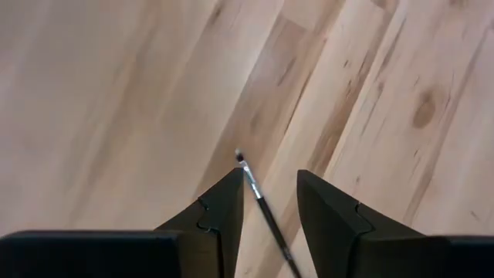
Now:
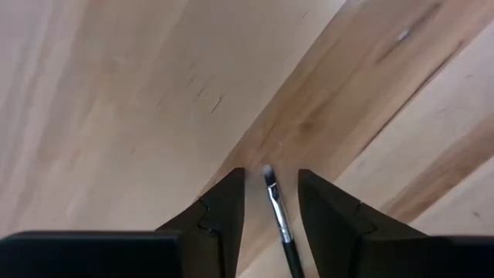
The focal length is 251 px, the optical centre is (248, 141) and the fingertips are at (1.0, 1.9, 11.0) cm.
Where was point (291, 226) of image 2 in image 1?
[261, 186]
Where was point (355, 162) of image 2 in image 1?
[283, 142]
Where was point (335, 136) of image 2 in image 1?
[269, 126]
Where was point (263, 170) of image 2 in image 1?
[235, 152]
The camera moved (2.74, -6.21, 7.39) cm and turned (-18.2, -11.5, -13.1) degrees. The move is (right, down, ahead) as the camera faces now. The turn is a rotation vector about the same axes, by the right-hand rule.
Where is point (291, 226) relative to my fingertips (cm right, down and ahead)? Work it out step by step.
Match in image 1: (261, 186)
Lens distortion: small
With the camera's turn undone = (261, 186) rotated by (18.2, 11.5, 13.1) degrees = (311, 114)
Disparity in y = 114 - 226 = -112 px
Pixels from centre = 114 - 141 = -27 px
Depth = (focal length × move down - pixels from centre × move ahead) / disparity = (251 × (-6.21) - (-27) × 7.39) / (-112) = (-1558.71 - (-199.53)) / (-112) = -1359.18 / (-112) = 12.1 cm
Right of the camera = (x - centre x) × depth / focal length = (291 - 248) × 12.1 / 251 = 2.1 cm
Down from the camera = (y - centre y) × depth / focal length = (226 - 141) × 12.1 / 251 = 4.1 cm
Offset = (right, down, depth) - fingertips = (2.1, 4.1, 12.1) - (1.0, 1.9, 11.0) = (1.1, 2.2, 1.1) cm
Between the fingers? no
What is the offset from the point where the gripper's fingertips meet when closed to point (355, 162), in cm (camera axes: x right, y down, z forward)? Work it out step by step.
Match in image 1: (283, 142)
Lens distortion: small
With the camera's turn undone = (283, 142) rotated by (18.2, 11.5, 13.1) degrees = (348, 73)
Disparity in y = 73 - 162 = -89 px
Pixels from centre = 73 - 141 = -68 px
Depth = (focal length × move down - pixels from centre × move ahead) / disparity = (251 × (-6.21) - (-68) × 7.39) / (-89) = (-1558.71 - (-502.52)) / (-89) = -1056.19 / (-89) = 11.9 cm
Right of the camera = (x - centre x) × depth / focal length = (355 - 248) × 11.9 / 251 = 5.1 cm
Down from the camera = (y - centre y) × depth / focal length = (162 - 141) × 11.9 / 251 = 1.0 cm
Offset = (right, down, depth) - fingertips = (5.1, 1.0, 11.9) - (1.0, 1.9, 11.0) = (4.1, -0.9, 0.9) cm
Between the fingers? maybe
